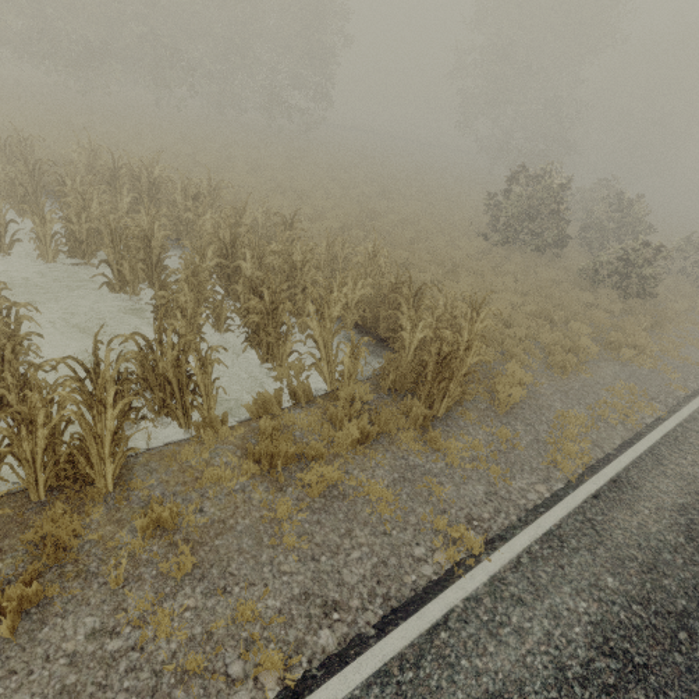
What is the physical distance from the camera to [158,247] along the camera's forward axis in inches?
376

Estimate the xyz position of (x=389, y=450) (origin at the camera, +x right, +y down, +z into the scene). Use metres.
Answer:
(0.60, 1.52, 6.93)

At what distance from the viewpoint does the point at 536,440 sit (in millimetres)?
8055

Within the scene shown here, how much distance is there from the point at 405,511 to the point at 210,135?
27669mm

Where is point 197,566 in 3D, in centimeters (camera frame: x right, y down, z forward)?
(-159, 224, 475)

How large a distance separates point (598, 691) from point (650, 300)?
16725 mm

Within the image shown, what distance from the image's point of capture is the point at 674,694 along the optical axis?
15.1 ft

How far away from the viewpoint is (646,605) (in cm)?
542

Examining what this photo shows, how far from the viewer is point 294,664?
4199 mm

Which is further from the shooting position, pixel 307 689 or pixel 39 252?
pixel 39 252

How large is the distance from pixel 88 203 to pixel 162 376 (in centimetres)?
619

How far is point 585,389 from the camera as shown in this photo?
10.2 metres

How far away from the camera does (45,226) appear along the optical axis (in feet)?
31.1

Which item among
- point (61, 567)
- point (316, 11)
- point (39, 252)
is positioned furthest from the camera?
point (316, 11)

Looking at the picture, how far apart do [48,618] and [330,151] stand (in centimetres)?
3441

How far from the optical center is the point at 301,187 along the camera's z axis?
1963cm

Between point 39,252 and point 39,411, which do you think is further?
point 39,252

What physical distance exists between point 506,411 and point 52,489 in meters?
7.28

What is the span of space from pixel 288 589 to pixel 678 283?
77.2 ft

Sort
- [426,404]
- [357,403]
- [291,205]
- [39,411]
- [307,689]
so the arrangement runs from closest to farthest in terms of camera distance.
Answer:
1. [307,689]
2. [39,411]
3. [357,403]
4. [426,404]
5. [291,205]

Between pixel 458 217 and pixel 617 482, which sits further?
pixel 458 217
